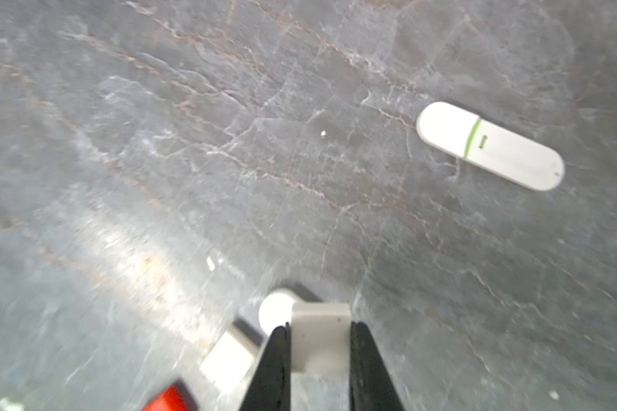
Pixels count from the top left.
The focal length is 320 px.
How long is the white pill-shaped plastic USB drive @ 453,130 please? Answer in cm.
6.1
Which is nearer to us in this shot, the white pill-shaped plastic USB drive @ 453,130 or the small white rectangular plastic cap @ 320,322?
small white rectangular plastic cap
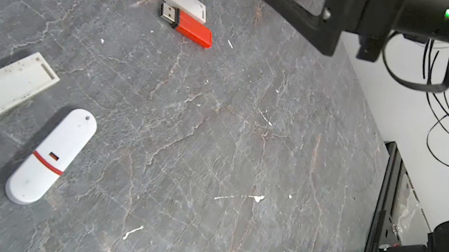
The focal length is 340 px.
How long is the white drive @ 38,172 please? Answer in cm.
6.1
